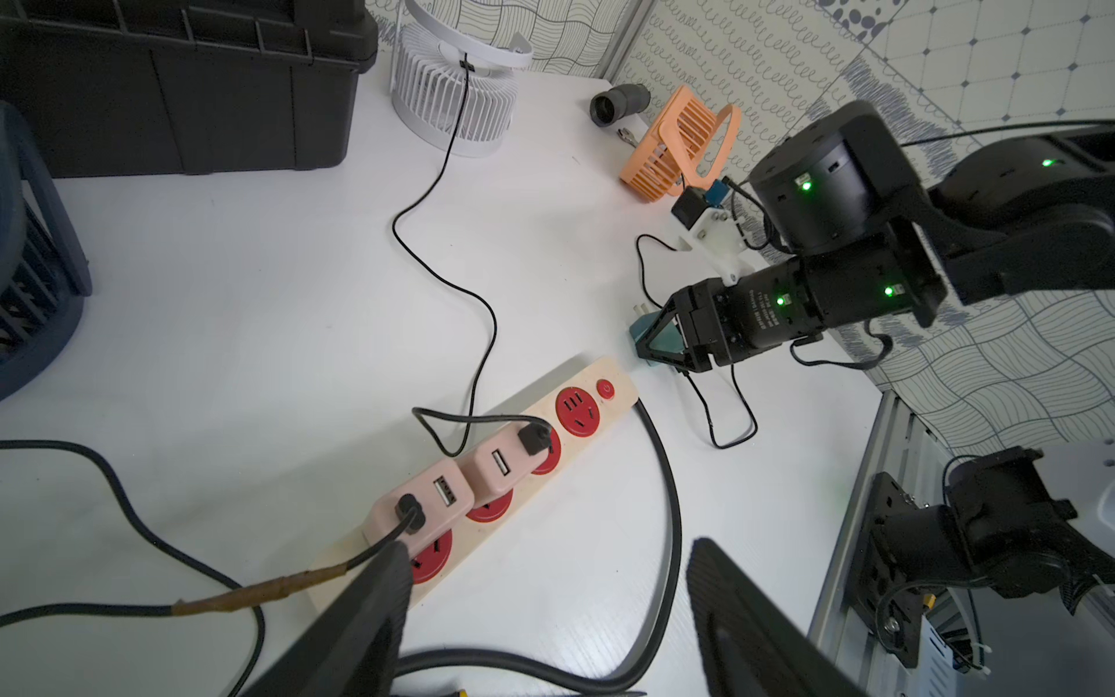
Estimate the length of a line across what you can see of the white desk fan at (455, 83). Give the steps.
Actual size ≈ 12.5 cm
Edge pixels: (392, 63), (514, 102)
Apparent size = √((514 − 392)² + (102 − 63)²) = 128 px
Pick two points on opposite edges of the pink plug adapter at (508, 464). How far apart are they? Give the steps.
Actual size ≈ 2.4 cm
Edge pixels: (489, 438), (520, 480)
Apparent size = √((520 − 489)² + (480 − 438)²) = 52 px
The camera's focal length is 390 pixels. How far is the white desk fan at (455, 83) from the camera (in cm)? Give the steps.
Depth = focal length × actual size ÷ apparent size = 390 × 12.5 ÷ 128 = 38.1 cm
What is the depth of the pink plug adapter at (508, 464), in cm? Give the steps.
Depth = focal length × actual size ÷ apparent size = 390 × 2.4 ÷ 52 = 18.0 cm
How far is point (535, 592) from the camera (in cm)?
23.7
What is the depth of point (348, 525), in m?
0.212
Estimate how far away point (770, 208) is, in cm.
26.5
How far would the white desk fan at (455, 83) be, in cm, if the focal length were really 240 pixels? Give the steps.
Depth = focal length × actual size ÷ apparent size = 240 × 12.5 ÷ 128 = 23.4 cm
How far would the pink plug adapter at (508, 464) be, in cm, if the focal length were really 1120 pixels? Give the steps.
Depth = focal length × actual size ÷ apparent size = 1120 × 2.4 ÷ 52 = 51.7 cm
